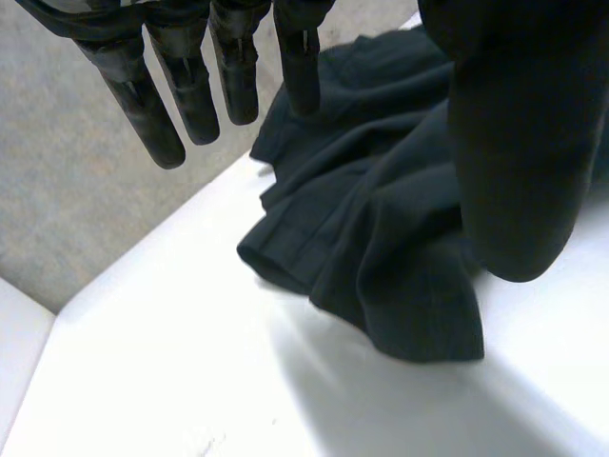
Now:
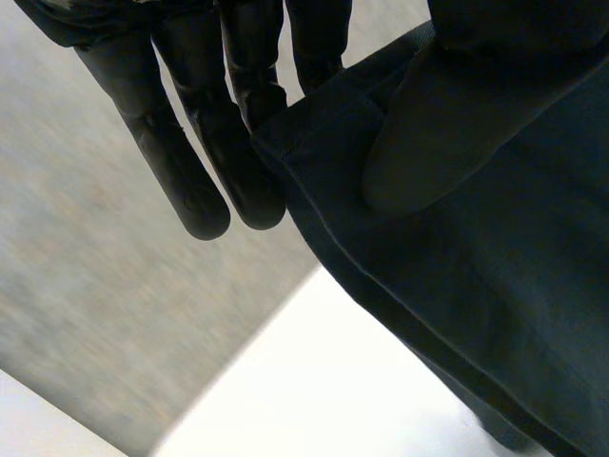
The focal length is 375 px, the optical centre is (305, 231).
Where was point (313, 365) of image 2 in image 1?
[225, 227]
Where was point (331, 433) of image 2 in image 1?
[220, 283]
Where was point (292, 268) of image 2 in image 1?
[232, 142]
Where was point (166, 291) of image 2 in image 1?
[86, 142]
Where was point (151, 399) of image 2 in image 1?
[67, 253]
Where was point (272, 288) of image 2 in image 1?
[207, 160]
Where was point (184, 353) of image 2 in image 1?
[104, 212]
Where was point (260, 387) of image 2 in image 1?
[173, 249]
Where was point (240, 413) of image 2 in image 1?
[149, 270]
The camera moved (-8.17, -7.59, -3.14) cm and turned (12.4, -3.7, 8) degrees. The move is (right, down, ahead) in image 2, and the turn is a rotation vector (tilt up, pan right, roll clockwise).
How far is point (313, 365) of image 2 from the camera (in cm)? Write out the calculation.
In image 1: (225, 227)
Lens distortion: small
With the camera's turn undone = (225, 227) rotated by (-12.4, 3.7, -8) degrees = (254, 318)
Disparity in x = 254 - 313 = -59 px
Pixels from centre = 254 - 305 = -51 px
Depth = (focal length * move right - pixels from centre * move ahead) / disparity = (375 * (-8.17) - (-51) * (-3.14)) / (-59) = (-3063.75 - 160.14) / (-59) = -3223.89 / (-59) = 54.6 cm
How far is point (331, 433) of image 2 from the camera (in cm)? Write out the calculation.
In image 1: (220, 283)
Lens distortion: small
With the camera's turn undone = (220, 283) rotated by (-12.4, 3.7, -8) degrees = (255, 379)
Disparity in x = 255 - 331 = -76 px
Pixels from centre = 255 - 305 = -50 px
Depth = (focal length * move right - pixels from centre * move ahead) / disparity = (375 * (-8.17) - (-50) * (-3.14)) / (-76) = (-3063.75 - 157) / (-76) = -3220.75 / (-76) = 42.4 cm
